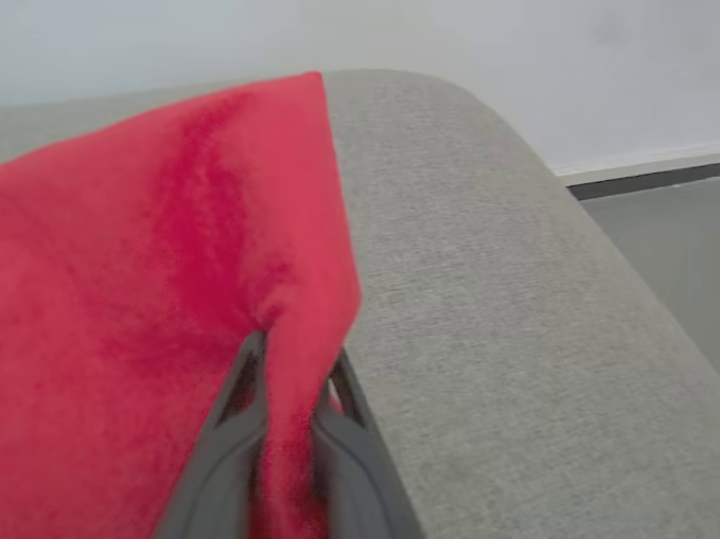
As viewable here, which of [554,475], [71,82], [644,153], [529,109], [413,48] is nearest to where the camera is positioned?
[554,475]

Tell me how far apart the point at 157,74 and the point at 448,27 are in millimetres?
269

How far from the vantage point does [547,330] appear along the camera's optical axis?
23.8 centimetres

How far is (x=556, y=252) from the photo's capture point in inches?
10.86

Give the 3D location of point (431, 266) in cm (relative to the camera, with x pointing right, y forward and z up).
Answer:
(3.2, 24.9, 0.1)

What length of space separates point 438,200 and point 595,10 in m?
0.394

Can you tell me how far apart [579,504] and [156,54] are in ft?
1.384

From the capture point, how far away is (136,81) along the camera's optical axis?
426mm

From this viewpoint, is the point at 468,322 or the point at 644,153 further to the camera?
the point at 644,153

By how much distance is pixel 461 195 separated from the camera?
0.956 ft

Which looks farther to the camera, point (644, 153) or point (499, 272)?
point (644, 153)

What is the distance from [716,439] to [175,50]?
0.433m

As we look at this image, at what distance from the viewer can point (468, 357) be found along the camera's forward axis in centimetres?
22.0

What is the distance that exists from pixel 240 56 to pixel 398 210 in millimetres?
263

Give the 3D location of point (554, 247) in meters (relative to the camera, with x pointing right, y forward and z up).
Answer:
(0.097, 0.278, 0.011)

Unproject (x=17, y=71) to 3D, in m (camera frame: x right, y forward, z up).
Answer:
(-0.271, 0.383, 0.158)

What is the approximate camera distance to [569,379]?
22.4 cm

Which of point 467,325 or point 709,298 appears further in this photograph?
point 709,298

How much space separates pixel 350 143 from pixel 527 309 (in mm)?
134

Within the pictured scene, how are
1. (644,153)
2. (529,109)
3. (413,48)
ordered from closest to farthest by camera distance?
(413,48) → (529,109) → (644,153)

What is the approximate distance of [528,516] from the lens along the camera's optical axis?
183 mm

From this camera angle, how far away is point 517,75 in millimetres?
581

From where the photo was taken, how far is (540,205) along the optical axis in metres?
0.301
